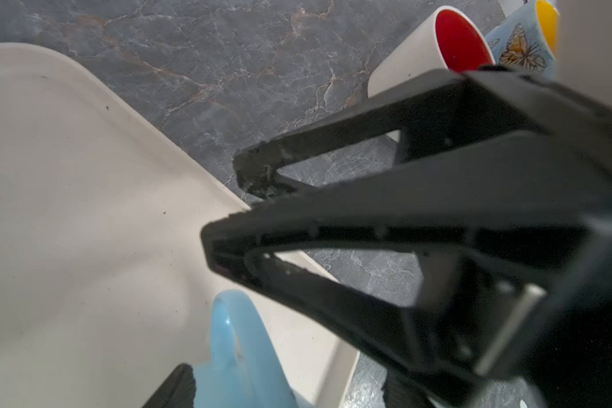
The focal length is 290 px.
[request] Which edge of the photo, right or left, is the beige tray at (43, 286) farther from?
[reply] Right
[request] If the beige tray at (43, 286) must leave the photo by the nearest side, which way does it travel, right or left?
[reply] Left
